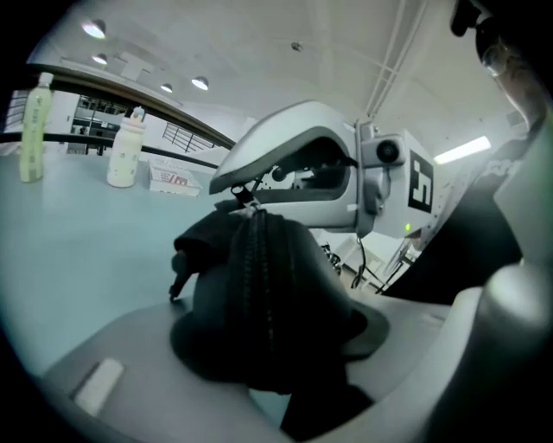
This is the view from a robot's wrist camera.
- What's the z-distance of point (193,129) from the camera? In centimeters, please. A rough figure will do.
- Approximately 57 cm.
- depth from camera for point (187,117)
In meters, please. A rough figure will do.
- Approximately 0.49 m.
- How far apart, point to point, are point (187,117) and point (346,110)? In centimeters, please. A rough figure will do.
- Approximately 352 cm.
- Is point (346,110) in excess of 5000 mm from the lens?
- No.
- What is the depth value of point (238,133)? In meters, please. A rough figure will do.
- Approximately 3.69 m.
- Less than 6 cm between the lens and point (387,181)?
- No.
